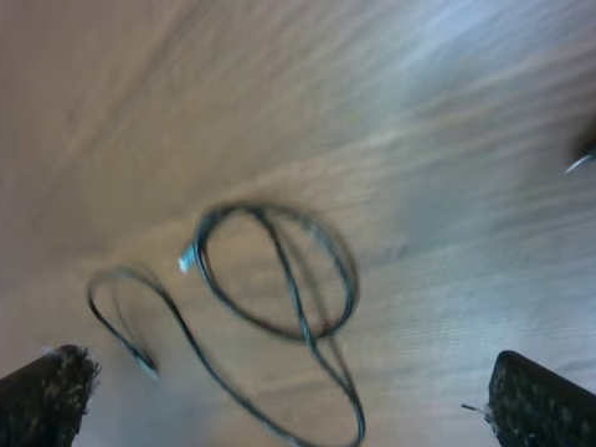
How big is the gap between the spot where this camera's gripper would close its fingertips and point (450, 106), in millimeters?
165

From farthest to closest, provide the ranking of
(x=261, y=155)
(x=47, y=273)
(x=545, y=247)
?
(x=47, y=273) → (x=261, y=155) → (x=545, y=247)

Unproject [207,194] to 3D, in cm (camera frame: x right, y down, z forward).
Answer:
(-6.9, -2.2, 30.9)

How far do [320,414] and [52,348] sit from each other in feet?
1.415

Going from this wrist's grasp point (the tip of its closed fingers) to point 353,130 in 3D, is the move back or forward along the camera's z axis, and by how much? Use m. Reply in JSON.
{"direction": "forward", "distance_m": 0.139}

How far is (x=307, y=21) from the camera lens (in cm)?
22.2

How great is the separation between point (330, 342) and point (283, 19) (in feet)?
0.737

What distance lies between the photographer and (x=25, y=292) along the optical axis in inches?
21.25

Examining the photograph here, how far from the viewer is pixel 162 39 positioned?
0.272 meters

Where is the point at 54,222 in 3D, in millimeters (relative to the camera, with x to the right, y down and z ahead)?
(-266, -1, 435)

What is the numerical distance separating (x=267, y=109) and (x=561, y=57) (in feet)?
0.517

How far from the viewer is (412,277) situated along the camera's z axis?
0.254 m

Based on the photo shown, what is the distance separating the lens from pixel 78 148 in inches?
14.30

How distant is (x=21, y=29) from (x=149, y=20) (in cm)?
15.1

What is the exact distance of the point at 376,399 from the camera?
309 millimetres

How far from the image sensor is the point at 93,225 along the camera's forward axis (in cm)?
39.9

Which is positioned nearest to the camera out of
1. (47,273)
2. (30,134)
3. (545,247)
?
(545,247)

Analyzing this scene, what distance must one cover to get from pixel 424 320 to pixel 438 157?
0.357ft

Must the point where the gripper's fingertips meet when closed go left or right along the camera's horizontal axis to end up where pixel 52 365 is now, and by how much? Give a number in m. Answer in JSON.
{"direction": "left", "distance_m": 0.049}

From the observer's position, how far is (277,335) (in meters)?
0.334

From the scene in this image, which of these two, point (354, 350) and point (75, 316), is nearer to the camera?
point (354, 350)

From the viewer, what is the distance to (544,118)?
18.8cm

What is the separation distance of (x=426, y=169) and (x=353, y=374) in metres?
0.173

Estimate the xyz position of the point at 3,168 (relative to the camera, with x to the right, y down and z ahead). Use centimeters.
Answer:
(-32.7, -6.1, 44.1)

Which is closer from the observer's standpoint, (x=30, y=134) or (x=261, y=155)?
(x=261, y=155)

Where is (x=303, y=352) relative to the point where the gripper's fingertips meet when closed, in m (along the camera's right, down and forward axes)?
(0.005, 0.070, 0.232)

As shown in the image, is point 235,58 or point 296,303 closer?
point 235,58
